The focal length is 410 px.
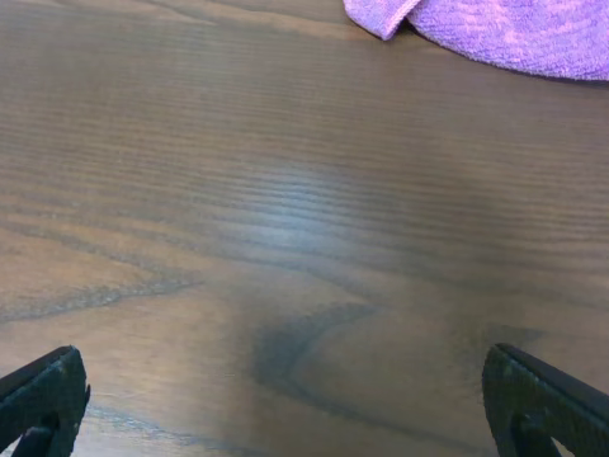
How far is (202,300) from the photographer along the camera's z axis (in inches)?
7.26

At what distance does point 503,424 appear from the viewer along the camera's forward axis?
0.296 ft

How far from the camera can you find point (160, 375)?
16.8cm

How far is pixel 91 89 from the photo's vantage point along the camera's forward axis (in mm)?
236

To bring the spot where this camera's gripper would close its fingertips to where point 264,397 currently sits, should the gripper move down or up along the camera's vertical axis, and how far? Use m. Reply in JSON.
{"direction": "down", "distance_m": 0.035}

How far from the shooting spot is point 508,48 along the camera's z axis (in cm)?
26.5

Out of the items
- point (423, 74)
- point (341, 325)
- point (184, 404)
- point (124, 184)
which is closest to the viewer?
point (184, 404)

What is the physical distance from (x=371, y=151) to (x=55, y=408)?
19.3cm

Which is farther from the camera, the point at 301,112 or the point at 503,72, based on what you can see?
the point at 503,72

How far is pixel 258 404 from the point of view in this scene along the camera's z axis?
16.7 centimetres

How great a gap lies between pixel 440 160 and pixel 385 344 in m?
0.11

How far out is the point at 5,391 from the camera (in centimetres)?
6.7

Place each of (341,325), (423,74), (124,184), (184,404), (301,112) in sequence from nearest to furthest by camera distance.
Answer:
(184,404) → (341,325) → (124,184) → (301,112) → (423,74)

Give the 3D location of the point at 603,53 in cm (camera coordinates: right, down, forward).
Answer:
(17.8, -10.5, 25.6)

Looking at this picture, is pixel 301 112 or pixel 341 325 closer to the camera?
pixel 341 325

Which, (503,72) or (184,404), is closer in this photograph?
(184,404)

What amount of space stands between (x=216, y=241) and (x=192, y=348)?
51mm

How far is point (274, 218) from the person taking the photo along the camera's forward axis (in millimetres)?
207

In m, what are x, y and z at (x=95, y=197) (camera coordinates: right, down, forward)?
(-0.107, -0.016, 0.203)

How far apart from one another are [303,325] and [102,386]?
88mm

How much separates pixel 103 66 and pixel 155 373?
0.619ft

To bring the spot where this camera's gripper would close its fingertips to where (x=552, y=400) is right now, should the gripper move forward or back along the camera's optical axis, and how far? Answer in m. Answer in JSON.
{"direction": "back", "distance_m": 0.020}

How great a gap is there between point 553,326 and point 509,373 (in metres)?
0.13

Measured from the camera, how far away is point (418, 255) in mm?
206

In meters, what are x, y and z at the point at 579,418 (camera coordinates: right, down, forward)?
(0.044, 0.031, 0.069)

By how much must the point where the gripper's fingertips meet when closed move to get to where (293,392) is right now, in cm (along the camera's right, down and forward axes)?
(0.2, 3.4, 7.6)

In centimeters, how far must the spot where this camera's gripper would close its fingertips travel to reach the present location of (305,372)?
8.4
